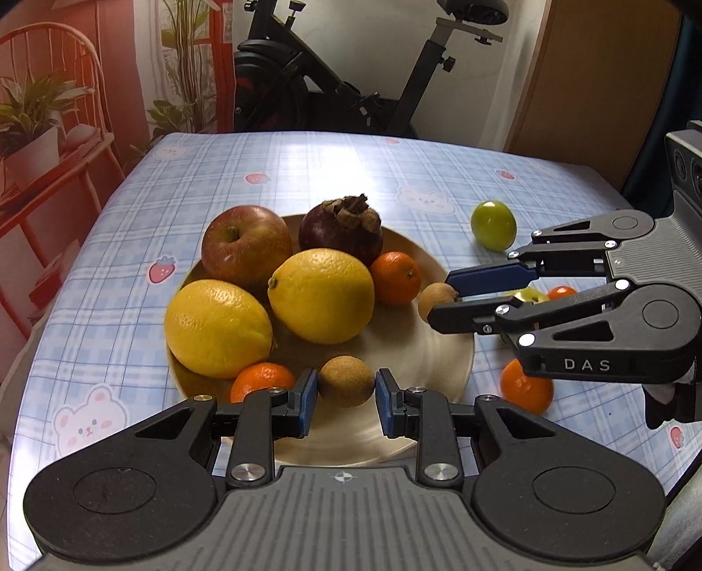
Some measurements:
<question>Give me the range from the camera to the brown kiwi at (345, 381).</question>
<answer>The camera is 14.1 cm from the brown kiwi at (345, 381).</answer>
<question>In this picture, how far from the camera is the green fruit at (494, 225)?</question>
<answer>It's 27.4 cm away.</answer>
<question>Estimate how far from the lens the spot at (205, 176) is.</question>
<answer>I'd say 34.3 cm.</answer>
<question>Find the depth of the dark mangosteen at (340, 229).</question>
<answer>Close to 21.3 cm.</answer>
